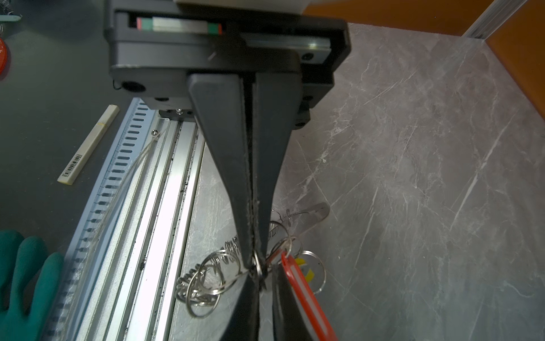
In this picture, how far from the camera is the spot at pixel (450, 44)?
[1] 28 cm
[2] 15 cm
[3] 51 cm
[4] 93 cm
[3]
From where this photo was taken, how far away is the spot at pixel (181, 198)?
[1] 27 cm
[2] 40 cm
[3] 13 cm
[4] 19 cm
[1]
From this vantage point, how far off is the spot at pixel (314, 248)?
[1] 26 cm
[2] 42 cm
[1]
